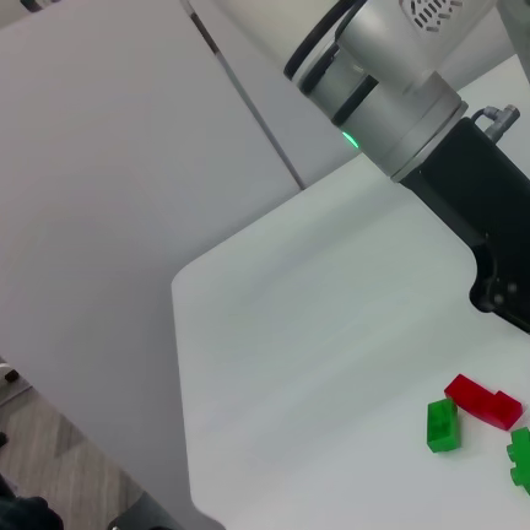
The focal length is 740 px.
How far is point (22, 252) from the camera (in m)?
0.785
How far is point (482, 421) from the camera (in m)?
0.431
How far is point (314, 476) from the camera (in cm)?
46.8
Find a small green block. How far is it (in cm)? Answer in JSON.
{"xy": [443, 434], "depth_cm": 42.2}
